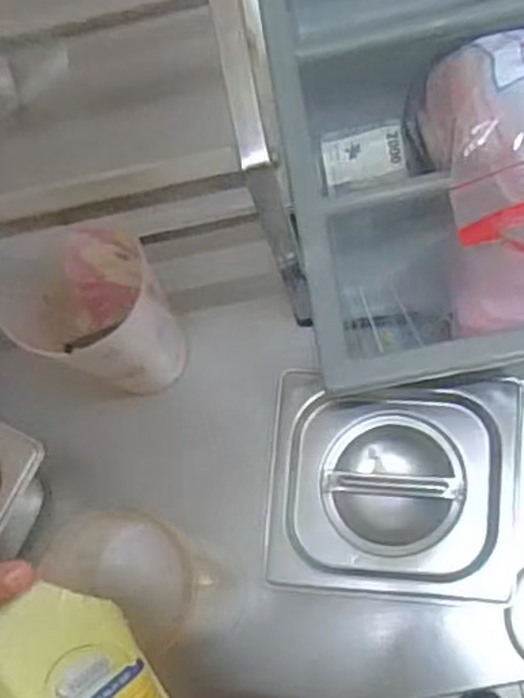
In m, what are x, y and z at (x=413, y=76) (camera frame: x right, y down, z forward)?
(0.122, -0.210, 0.666)

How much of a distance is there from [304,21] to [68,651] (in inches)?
21.17

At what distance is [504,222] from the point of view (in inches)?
18.63

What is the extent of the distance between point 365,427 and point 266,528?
4.13 inches

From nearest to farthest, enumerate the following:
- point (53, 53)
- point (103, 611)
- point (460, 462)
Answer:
point (103, 611), point (460, 462), point (53, 53)

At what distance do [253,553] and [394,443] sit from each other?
0.132 meters

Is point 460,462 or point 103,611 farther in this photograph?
point 460,462

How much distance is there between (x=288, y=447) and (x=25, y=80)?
397mm

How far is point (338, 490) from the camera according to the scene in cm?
57.6

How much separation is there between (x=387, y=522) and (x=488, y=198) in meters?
0.233

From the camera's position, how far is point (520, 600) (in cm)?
52.9

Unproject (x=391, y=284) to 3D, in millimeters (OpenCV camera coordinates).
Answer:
(97, -44, 600)

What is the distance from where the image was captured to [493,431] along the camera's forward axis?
0.560 m

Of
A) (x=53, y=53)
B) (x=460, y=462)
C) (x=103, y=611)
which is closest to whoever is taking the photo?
(x=103, y=611)

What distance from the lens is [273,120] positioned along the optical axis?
596mm

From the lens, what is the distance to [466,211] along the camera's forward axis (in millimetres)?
482

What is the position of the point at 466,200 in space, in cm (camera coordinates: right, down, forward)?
(12.2, -8.5, 48.5)

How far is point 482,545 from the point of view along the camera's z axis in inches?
21.24

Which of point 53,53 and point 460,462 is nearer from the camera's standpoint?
point 460,462

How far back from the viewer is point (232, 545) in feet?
1.941

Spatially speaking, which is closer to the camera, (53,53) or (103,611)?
(103,611)

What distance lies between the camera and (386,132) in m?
0.655

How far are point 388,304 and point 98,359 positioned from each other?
22.6 centimetres
